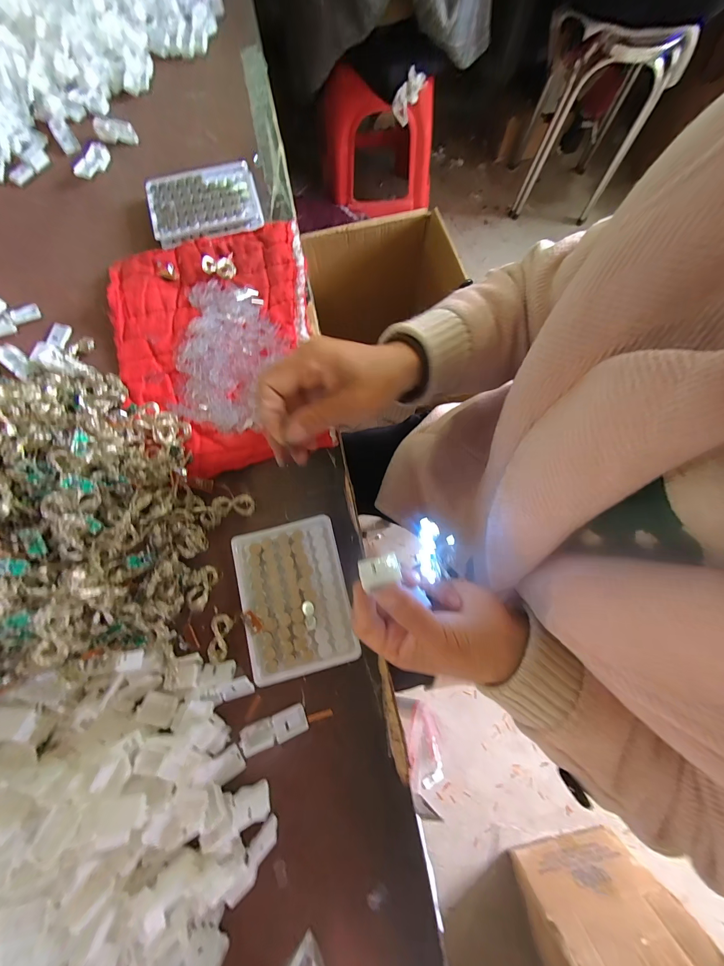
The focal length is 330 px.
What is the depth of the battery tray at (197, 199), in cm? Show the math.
Edges: (149, 216), (257, 192)
Physical span ≈ 14.1 cm
Apparent span = √((257 - 149)² + (216 - 192)²) = 111 px
Distance = focal length × physical span / apparent span = 330 × 14.1 / 111 = 41.9 cm
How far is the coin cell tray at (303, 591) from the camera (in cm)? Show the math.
Edges: (274, 527), (310, 675)
Physical span ≈ 14.1 cm
Apparent span = √((310 - 274)² + (675 - 527)²) = 152 px
Distance = focal length × physical span / apparent span = 330 × 14.1 / 152 = 30.6 cm
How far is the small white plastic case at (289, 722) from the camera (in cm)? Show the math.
Edges: (273, 731), (306, 715)
Physical span ≈ 3.2 cm
Apparent span = √((306 - 273)² + (731 - 715)²) = 37 px
Distance = focal length × physical span / apparent span = 330 × 3.2 / 37 = 28.5 cm
